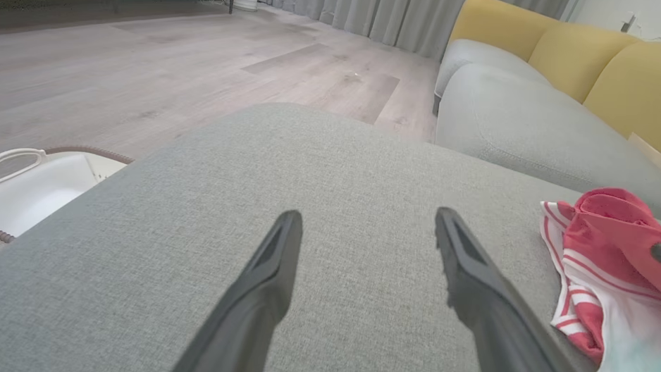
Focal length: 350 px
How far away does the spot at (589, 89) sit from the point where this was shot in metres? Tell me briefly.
The depth is 1.50 meters.
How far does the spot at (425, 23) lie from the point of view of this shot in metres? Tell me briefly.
3.50 meters from the camera.
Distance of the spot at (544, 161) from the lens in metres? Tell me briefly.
Roughly 0.67 meters from the viewpoint.
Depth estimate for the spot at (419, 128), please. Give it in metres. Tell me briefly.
1.66 meters, roughly.
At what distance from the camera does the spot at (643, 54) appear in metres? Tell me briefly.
Depth: 1.17 meters.
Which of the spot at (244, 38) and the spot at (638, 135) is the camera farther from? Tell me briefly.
That would be the spot at (244, 38).
